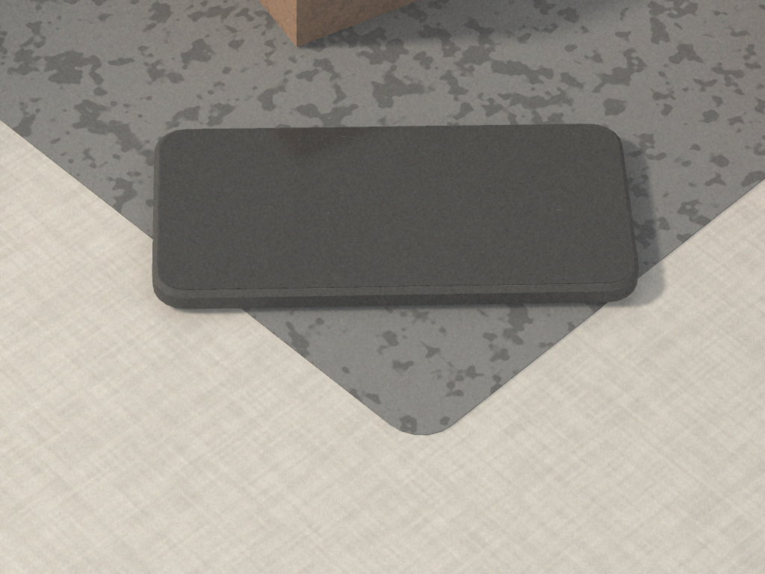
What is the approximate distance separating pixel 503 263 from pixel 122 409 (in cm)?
12.5

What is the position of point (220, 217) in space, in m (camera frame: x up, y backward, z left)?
(0.022, -0.880, 0.050)

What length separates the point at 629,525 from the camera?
0.815 metres

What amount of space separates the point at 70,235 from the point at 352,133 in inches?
3.77

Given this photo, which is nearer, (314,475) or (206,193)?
(314,475)

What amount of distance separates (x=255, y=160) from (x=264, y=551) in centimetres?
14.6

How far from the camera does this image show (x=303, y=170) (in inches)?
35.19

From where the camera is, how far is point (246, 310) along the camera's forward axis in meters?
0.865

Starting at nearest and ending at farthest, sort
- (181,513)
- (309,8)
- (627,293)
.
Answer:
(181,513) → (627,293) → (309,8)

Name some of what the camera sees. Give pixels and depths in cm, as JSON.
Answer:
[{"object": "phone", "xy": [391, 216], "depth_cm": 88.1}]

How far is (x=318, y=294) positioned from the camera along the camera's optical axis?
861mm

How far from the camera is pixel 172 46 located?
942mm

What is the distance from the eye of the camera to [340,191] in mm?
888

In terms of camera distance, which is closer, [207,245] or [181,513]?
[181,513]

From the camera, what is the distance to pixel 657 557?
807 mm

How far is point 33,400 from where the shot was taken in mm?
841

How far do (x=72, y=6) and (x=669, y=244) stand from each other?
0.722 ft

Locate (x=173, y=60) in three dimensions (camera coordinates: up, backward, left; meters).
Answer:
(0.075, -0.937, 0.069)
